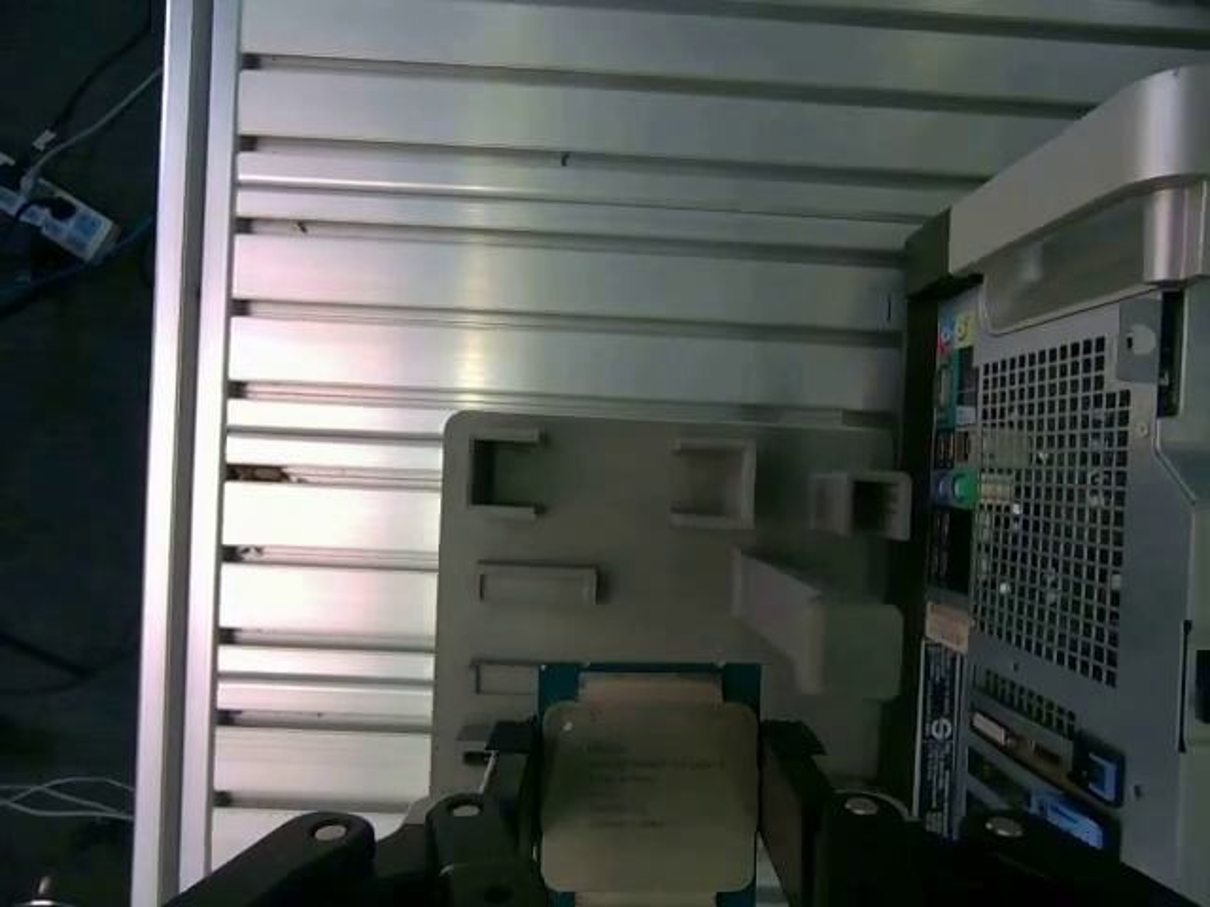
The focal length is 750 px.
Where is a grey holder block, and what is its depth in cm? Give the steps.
Pixel: (851, 501)
Edge pixels: (810, 505), (910, 505)
Apparent size = 910 - 810 = 100 px
True size ≈ 4.5 cm
Distance from the camera = focal length * true size / apparent size = 750 * 4.5 / 100 = 33.8 cm
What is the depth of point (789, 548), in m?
0.360
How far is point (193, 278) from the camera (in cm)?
35.8
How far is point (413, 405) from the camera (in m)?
0.360
